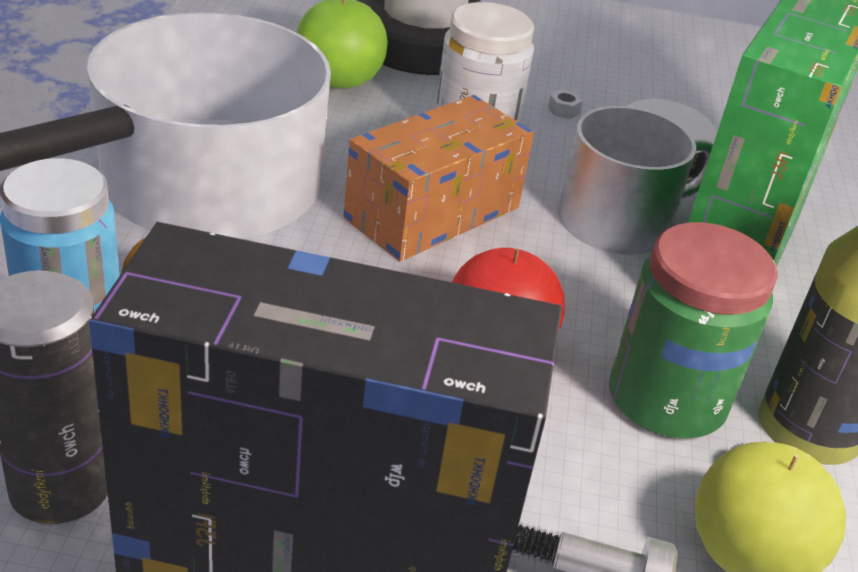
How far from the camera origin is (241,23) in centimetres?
84.7

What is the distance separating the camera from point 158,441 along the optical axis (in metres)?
0.41

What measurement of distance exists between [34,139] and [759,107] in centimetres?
44.0

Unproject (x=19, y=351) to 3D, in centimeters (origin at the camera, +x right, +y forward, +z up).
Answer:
(-18.4, 49.1, -3.0)

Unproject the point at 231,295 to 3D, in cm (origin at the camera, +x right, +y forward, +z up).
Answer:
(-7.1, 39.2, -0.3)

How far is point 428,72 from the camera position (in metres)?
1.00

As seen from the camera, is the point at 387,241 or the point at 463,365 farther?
the point at 387,241

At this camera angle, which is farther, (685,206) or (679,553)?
(685,206)

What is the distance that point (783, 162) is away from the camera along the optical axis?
672 mm

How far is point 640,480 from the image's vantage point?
644 mm

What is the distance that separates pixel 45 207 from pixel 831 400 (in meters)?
0.46

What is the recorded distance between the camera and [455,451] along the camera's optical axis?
380 mm

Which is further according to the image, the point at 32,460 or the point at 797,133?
the point at 797,133

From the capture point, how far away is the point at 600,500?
0.63 meters

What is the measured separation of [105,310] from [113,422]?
0.163 ft

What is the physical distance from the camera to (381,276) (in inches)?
16.16

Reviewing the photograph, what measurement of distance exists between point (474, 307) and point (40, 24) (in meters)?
2.49
